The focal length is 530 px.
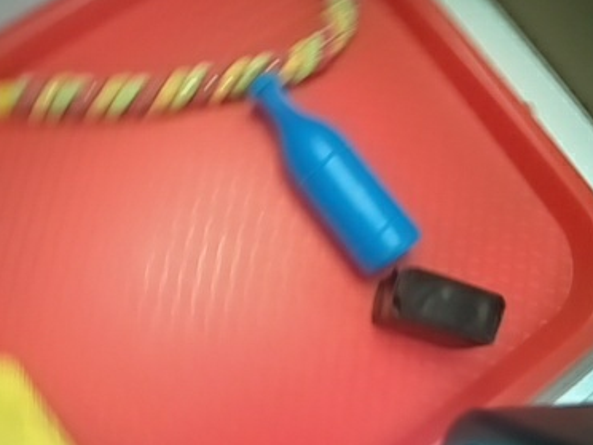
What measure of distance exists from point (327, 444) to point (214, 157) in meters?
0.154

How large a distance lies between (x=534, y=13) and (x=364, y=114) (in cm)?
12.2

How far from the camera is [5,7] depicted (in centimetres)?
26.7

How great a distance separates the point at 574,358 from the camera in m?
0.258

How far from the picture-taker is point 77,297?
247 mm

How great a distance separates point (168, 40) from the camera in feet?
0.950

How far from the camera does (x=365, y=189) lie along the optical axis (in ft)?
0.817

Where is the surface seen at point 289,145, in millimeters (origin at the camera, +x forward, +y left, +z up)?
(260, 3, 37)

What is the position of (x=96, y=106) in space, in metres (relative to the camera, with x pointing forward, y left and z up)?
(0.268, 0.103, 0.061)

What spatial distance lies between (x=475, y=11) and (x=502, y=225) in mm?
133

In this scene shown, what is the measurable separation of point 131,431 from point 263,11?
23.3 centimetres

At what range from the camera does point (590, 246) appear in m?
0.279

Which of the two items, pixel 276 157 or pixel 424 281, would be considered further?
pixel 276 157

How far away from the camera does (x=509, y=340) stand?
270 mm

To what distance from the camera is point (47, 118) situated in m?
0.269

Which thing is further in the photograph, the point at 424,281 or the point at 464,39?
the point at 464,39

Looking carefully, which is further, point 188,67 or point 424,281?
point 188,67

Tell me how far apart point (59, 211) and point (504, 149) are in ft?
0.778

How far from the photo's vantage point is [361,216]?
246 mm

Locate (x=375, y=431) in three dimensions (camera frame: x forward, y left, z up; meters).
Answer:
(0.249, -0.039, -0.100)

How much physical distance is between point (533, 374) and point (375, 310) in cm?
8.2
